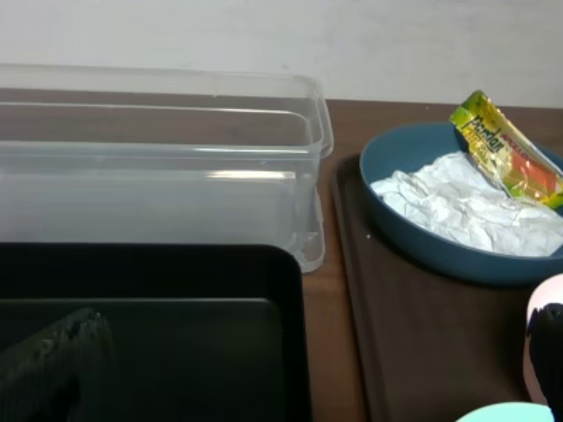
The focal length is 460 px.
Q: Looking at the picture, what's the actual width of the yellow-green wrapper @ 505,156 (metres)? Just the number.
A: 0.052
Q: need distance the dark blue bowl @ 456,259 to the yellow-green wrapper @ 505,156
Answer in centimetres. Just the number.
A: 15.8
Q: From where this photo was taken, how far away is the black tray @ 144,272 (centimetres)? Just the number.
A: 30.1
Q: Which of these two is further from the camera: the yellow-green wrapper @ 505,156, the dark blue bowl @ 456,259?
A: yellow-green wrapper
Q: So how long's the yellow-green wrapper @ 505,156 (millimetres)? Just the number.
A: 132
